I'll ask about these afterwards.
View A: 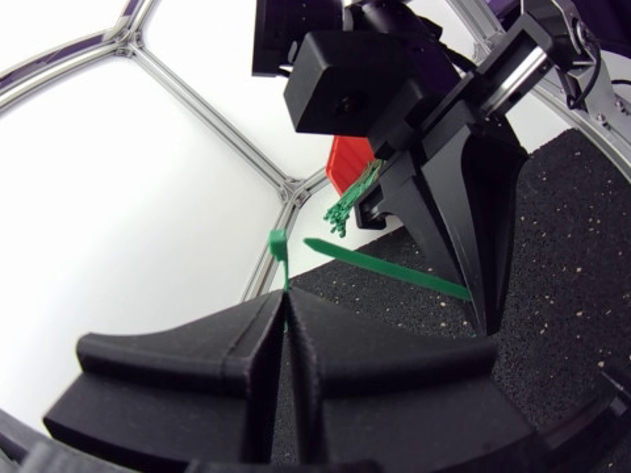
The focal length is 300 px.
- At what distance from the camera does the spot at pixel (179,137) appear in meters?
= 0.708
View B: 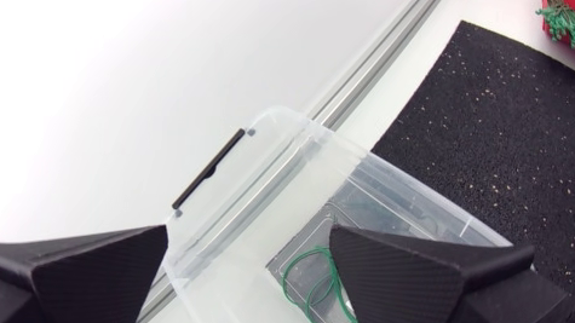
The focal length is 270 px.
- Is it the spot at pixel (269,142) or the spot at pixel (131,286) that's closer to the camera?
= spot at pixel (131,286)
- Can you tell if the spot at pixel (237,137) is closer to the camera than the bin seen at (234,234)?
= yes
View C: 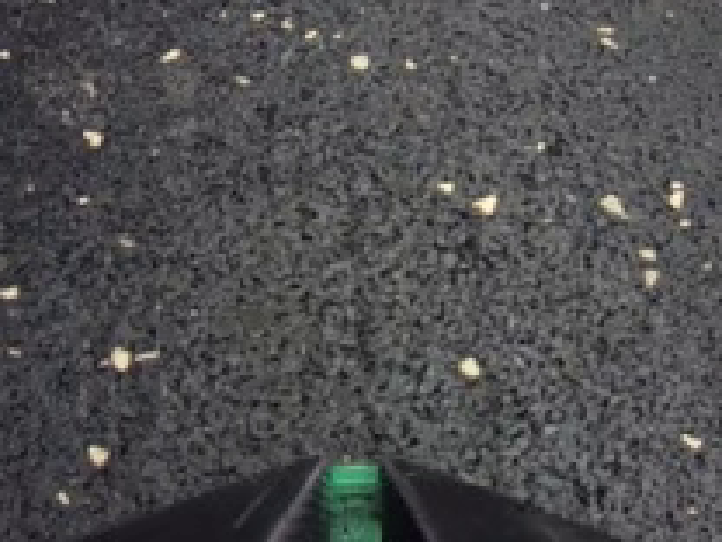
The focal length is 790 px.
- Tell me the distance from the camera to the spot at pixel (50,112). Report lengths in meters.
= 0.191
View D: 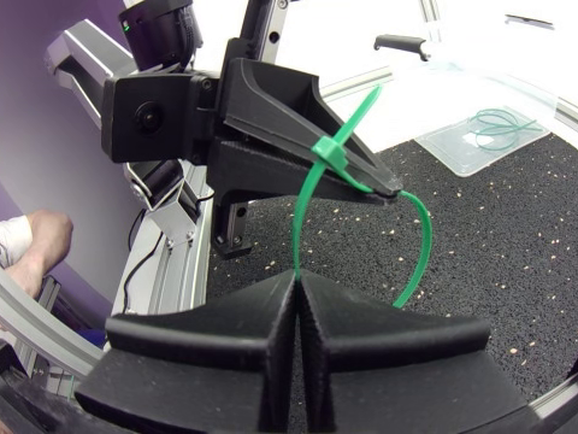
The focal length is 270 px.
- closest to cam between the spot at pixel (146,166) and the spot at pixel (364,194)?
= spot at pixel (364,194)
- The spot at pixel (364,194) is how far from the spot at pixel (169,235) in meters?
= 0.377
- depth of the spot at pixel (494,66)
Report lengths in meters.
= 0.458
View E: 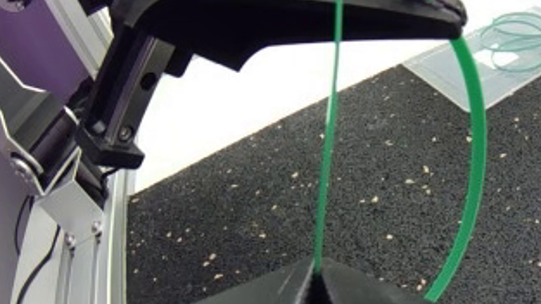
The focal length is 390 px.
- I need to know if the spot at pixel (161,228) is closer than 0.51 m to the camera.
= yes
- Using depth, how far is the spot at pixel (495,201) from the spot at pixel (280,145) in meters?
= 0.219
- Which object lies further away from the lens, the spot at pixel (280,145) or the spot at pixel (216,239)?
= spot at pixel (280,145)
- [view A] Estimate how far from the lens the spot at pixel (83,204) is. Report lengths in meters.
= 0.459
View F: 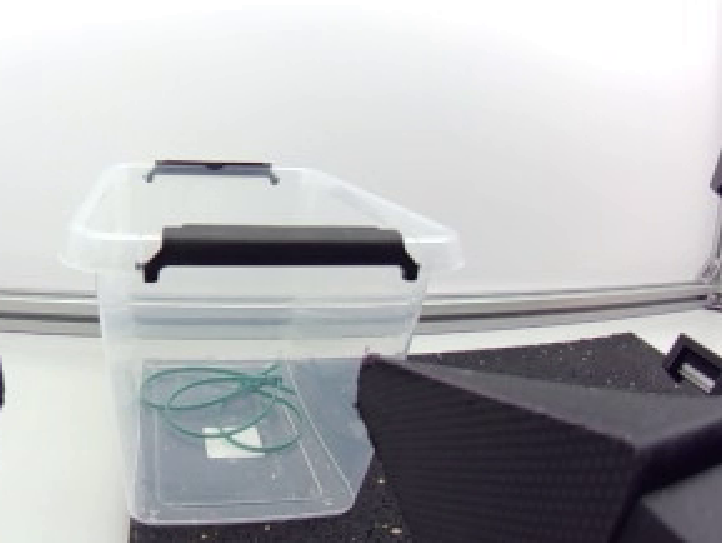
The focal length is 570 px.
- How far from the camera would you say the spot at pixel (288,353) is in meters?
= 0.269
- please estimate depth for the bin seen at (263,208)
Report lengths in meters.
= 0.506
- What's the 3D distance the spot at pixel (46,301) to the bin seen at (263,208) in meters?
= 0.259
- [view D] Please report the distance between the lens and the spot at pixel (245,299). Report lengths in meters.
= 0.065
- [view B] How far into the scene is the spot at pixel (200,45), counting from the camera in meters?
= 0.305
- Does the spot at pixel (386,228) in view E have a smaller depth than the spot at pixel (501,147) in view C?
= no
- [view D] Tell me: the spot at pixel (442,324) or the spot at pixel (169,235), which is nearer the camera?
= spot at pixel (442,324)
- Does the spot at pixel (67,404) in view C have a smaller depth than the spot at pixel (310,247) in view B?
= yes
